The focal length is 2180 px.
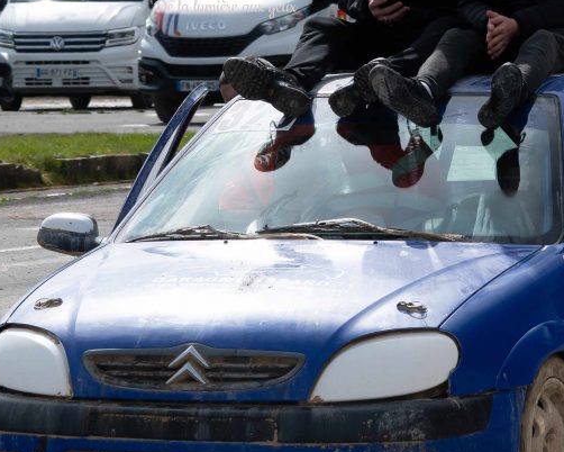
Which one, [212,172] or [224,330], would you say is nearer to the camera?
[224,330]

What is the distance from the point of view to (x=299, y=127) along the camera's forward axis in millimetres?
6873

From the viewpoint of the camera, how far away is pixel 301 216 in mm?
6524

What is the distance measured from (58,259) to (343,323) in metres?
8.33

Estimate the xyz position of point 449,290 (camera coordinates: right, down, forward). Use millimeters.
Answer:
(447, 172, 5789)

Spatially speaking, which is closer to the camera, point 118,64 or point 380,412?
point 380,412

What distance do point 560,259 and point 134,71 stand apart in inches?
896

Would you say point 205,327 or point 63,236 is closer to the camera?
point 205,327

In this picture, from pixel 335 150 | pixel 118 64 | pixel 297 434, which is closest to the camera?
pixel 297 434

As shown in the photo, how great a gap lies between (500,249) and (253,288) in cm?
78

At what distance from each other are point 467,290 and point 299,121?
4.24ft

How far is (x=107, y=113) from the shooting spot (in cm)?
2990

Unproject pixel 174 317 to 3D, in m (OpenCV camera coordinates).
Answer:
(-0.28, 0.24, 5.72)

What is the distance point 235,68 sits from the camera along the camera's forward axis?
22.6 feet

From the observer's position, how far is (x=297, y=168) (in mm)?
6715

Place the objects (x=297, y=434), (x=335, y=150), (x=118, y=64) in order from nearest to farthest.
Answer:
1. (x=297, y=434)
2. (x=335, y=150)
3. (x=118, y=64)

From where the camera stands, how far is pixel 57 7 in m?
29.2

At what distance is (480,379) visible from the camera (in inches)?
221

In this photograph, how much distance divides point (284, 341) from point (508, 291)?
658 millimetres

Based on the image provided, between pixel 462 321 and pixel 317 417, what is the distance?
47cm

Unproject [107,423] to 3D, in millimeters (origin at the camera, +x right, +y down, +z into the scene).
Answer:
(-450, 509, 5656)

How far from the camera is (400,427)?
5.53 meters

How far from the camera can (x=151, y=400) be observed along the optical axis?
565 cm
